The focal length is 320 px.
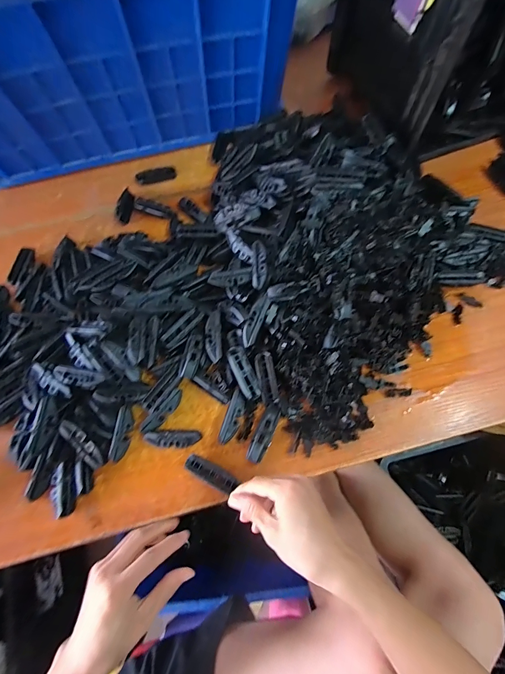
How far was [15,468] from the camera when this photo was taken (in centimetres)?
39.8

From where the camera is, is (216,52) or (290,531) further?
(216,52)

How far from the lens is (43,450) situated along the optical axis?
387 mm

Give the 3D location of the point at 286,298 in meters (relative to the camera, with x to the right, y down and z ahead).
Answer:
(0.046, -0.051, 0.431)

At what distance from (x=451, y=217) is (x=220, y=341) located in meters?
0.394

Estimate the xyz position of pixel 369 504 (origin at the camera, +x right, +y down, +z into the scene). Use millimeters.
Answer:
(190, 273, 522)

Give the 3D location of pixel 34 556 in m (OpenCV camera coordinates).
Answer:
(-0.255, 0.256, 0.374)

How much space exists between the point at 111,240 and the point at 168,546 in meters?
0.445

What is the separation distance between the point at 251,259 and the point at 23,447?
0.382 meters

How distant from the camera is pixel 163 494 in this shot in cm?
39.5

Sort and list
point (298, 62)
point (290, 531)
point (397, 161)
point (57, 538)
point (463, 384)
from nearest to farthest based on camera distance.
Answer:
point (290, 531), point (57, 538), point (463, 384), point (397, 161), point (298, 62)

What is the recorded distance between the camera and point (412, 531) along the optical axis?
1.532 ft

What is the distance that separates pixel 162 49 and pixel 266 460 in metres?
0.585

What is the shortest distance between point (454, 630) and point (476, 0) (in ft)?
2.499

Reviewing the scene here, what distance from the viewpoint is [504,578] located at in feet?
2.271

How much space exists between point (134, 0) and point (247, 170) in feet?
0.765

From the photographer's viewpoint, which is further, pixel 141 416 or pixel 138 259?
pixel 138 259

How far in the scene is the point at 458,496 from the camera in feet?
2.463

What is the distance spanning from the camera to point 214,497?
392mm

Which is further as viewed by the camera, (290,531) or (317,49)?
(317,49)

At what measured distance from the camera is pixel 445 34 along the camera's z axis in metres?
0.426

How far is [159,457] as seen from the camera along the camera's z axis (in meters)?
0.410

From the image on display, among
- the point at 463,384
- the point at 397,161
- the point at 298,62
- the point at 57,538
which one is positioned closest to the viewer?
the point at 57,538
